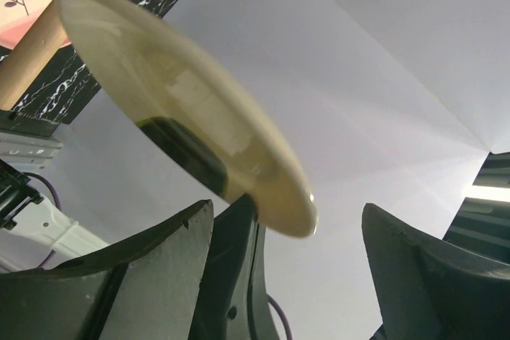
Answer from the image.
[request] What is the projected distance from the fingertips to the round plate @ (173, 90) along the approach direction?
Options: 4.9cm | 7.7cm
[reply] 4.9cm
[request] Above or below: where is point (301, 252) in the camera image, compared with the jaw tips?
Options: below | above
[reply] below
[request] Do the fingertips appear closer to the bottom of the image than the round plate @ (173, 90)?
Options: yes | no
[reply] yes
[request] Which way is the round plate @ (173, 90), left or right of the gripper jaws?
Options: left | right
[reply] left
